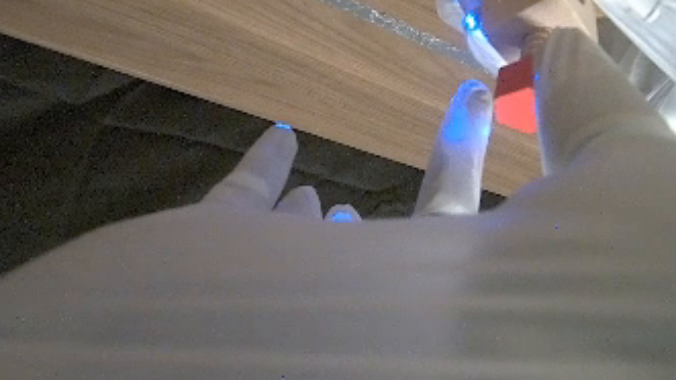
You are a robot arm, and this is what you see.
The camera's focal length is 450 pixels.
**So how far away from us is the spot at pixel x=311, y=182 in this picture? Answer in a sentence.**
The camera's distance to the spot at pixel x=311, y=182 comes out to 649 millimetres.

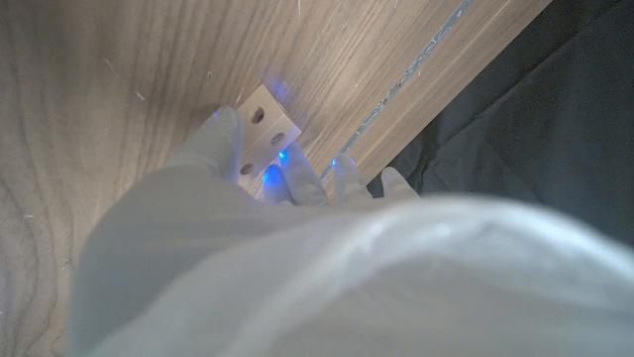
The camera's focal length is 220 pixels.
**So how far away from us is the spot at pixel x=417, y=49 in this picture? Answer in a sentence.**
The camera's distance to the spot at pixel x=417, y=49 comes out to 230 millimetres.

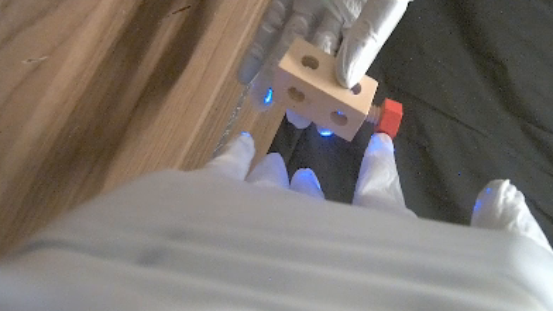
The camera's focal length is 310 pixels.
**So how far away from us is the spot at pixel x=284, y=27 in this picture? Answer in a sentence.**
The camera's distance to the spot at pixel x=284, y=27 comes out to 260 millimetres.

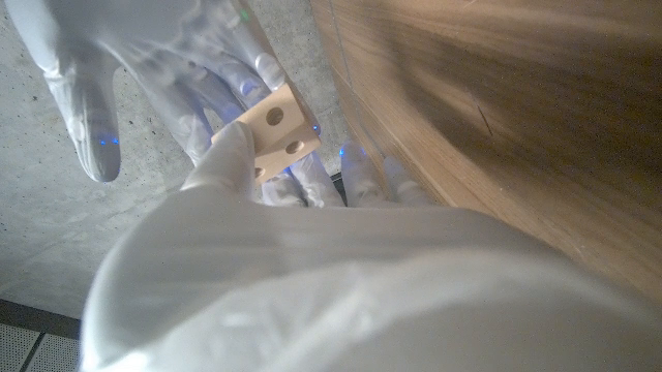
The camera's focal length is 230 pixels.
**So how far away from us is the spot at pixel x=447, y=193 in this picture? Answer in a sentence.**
The camera's distance to the spot at pixel x=447, y=193 comes out to 261 millimetres.

